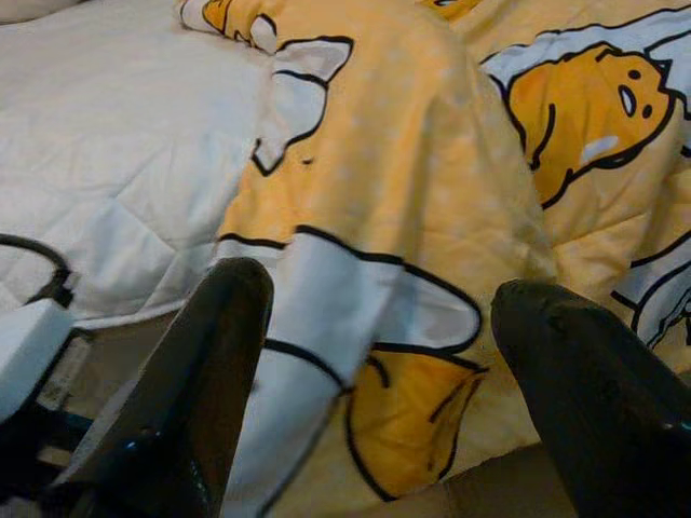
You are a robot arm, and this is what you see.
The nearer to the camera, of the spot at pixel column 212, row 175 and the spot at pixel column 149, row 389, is the spot at pixel column 149, row 389.
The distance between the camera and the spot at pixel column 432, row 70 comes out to 311mm.
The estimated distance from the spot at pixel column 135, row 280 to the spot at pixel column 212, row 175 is 106mm.
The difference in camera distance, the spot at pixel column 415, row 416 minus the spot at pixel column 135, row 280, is -68mm.
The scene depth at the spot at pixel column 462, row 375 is 276mm.
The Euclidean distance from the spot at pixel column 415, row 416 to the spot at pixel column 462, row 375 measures 40mm.
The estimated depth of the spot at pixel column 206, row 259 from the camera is 355mm.
